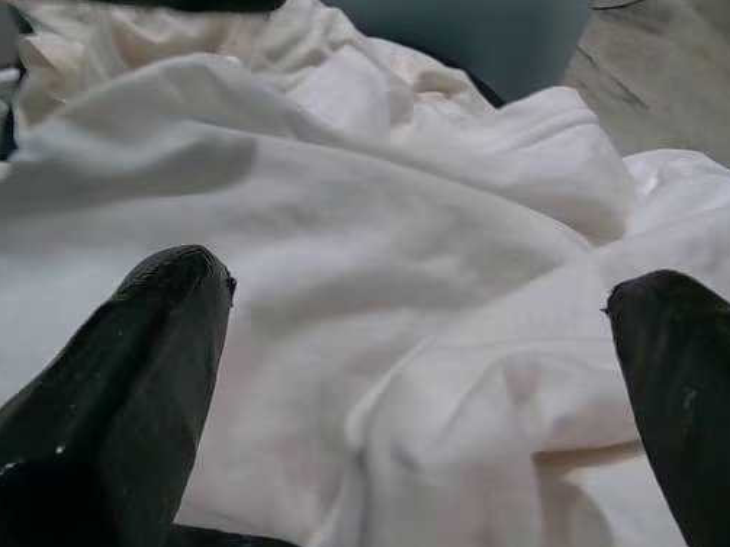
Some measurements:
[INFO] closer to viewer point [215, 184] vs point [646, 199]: point [215, 184]
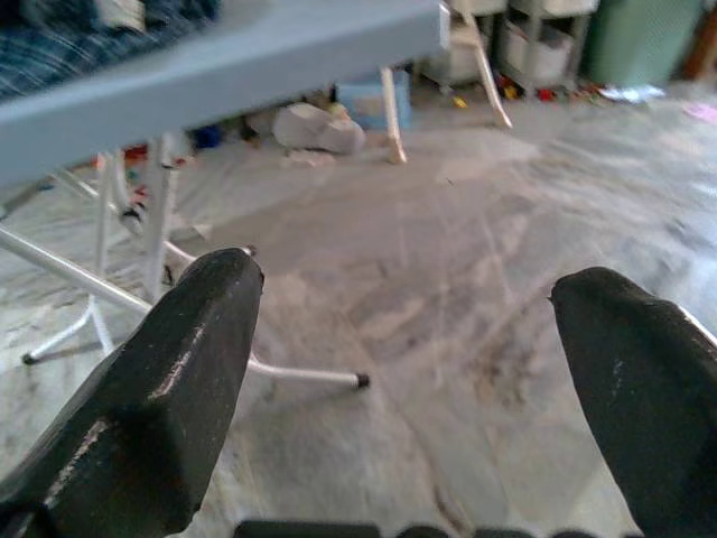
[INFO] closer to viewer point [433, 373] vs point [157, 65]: point [157, 65]
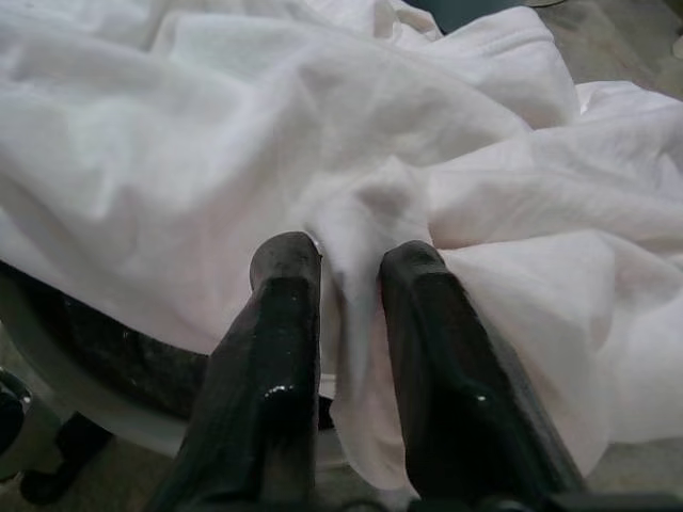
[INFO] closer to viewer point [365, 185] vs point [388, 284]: point [388, 284]
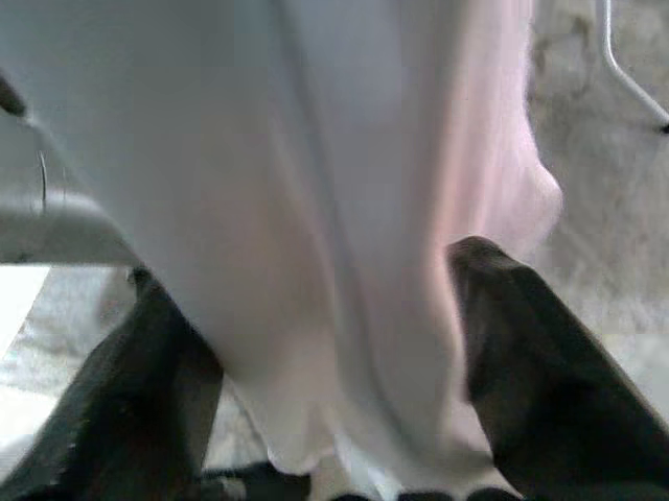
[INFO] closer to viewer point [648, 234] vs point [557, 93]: point [648, 234]
